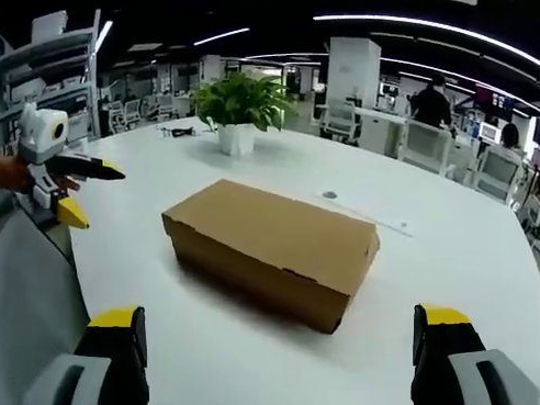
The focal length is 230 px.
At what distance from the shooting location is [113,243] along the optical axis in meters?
0.406

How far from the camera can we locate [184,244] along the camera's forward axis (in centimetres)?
34.5

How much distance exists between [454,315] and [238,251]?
0.781 feet

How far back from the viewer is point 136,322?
0.268ft

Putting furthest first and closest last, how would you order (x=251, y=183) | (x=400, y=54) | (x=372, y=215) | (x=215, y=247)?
(x=400, y=54)
(x=251, y=183)
(x=372, y=215)
(x=215, y=247)

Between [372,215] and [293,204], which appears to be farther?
[372,215]

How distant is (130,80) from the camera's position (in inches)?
201.27

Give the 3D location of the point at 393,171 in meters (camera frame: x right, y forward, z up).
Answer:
(0.478, 0.806, 0.123)

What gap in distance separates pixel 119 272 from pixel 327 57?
6600 mm

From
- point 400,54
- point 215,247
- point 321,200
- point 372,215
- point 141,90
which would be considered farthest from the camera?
point 141,90

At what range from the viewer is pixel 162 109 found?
5230mm

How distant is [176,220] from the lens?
32.9 centimetres

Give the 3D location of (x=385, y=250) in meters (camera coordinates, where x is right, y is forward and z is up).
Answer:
(0.228, 0.410, -0.095)

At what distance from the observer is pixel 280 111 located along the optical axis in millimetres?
864

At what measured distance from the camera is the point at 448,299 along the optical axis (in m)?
0.288

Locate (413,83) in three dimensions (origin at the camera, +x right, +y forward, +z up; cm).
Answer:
(398.6, 499.3, 339.6)

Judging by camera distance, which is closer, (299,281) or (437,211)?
(299,281)

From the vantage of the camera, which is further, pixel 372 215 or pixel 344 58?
pixel 344 58

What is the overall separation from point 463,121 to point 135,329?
241.20 inches

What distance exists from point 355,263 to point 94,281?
424 mm

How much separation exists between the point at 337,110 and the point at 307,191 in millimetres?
3052

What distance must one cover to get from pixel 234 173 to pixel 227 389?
2.013 ft

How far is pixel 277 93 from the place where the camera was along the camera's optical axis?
2.634ft
